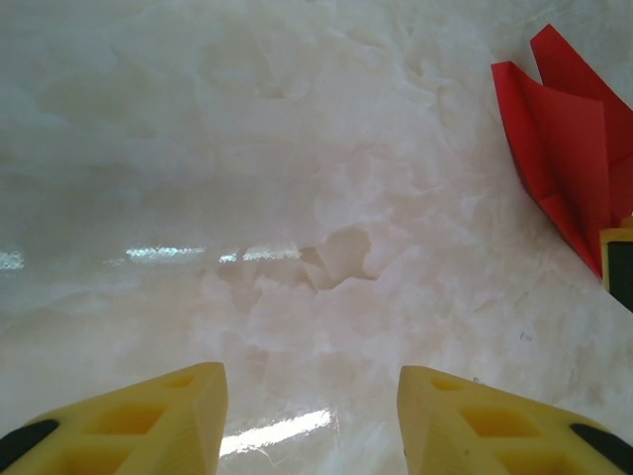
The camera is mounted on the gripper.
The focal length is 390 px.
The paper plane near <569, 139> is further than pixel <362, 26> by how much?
0.046 m.

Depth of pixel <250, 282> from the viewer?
0.161 m.

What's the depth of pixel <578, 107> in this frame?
0.215 m.

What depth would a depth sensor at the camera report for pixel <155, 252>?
0.142 m.

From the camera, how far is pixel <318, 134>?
0.175 m.

